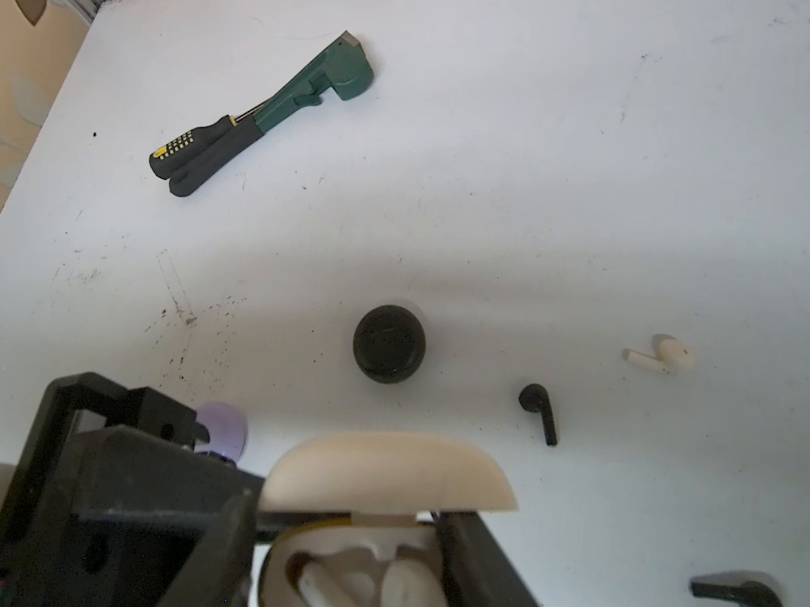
Query: To tow the cream earbud at (673, 360) closer to the centre of the photo, which side of it should the rope be tied to, right or left?
Result: left
Query: A card covers exactly one half of the image, left or right. Which half must it be if the cream earbud at (673, 360) is showing?
Result: left
